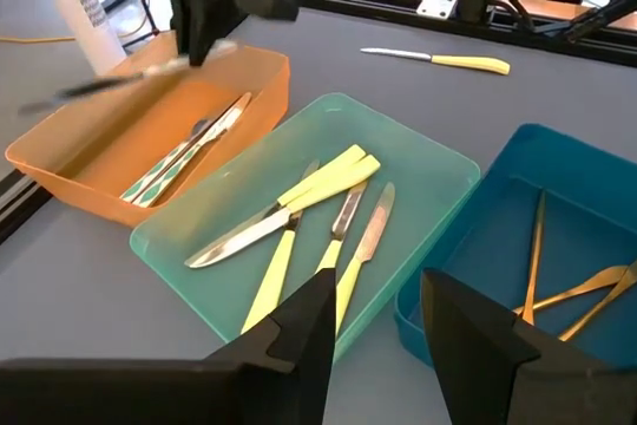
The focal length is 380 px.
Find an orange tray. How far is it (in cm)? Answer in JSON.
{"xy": [96, 145], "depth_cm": 44.1}
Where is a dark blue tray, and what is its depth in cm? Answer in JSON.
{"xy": [625, 213], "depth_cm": 36.9}
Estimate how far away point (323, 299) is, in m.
0.083
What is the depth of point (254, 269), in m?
0.355
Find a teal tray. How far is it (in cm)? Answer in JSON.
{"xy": [434, 176], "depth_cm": 39.9}
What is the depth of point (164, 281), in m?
0.318
